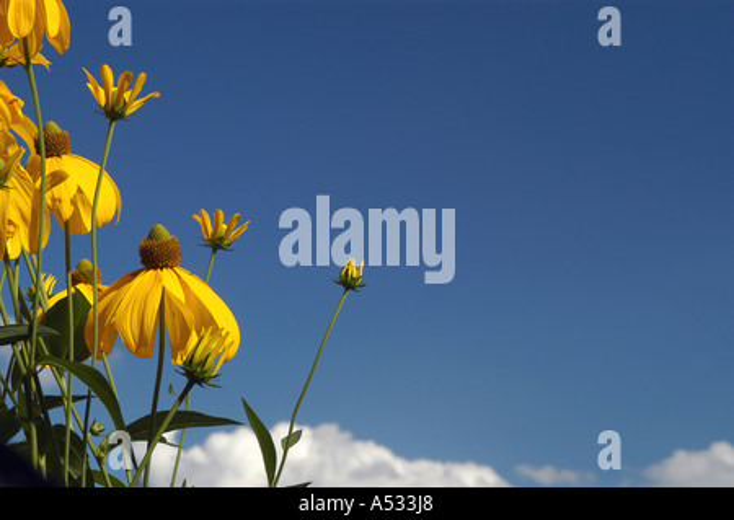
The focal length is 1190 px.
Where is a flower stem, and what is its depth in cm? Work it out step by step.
Location: (95, 284)
Opposite edges: (82, 483), (111, 121)
Span in the image = √((111 - 82)² + (483 - 121)²) = 363 px
Real span ≈ 18.6 cm
Distance = focal length · real span / span in the image = 1190 · 18.6 / 363 = 61.0 cm
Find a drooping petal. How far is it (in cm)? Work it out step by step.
Location: (176, 315)
Opposite edges: (172, 269), (175, 362)
Span in the image = √((175 - 172)² + (362 - 269)²) = 93 px
Real span ≈ 5.1 cm
Distance = focal length · real span / span in the image = 1190 · 5.1 / 93 = 65.3 cm
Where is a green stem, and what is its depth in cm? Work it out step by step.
Location: (39, 227)
Opposite edges: (26, 38), (36, 468)
Span in the image = √((36 - 26)² + (468 - 38)²) = 430 px
Real span ≈ 22.2 cm
Distance = focal length · real span / span in the image = 1190 · 22.2 / 430 = 61.4 cm
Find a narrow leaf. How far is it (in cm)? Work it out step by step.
Location: (175, 423)
Opposite edges: (126, 429), (240, 423)
Span in the image = √((240 - 126)² + (429 - 423)²) = 114 px
Real span ≈ 5.9 cm
Distance = focal length · real span / span in the image = 1190 · 5.9 / 114 = 61.6 cm
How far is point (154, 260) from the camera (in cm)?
68.0
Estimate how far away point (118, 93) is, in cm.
66.3
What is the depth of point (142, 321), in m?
0.66
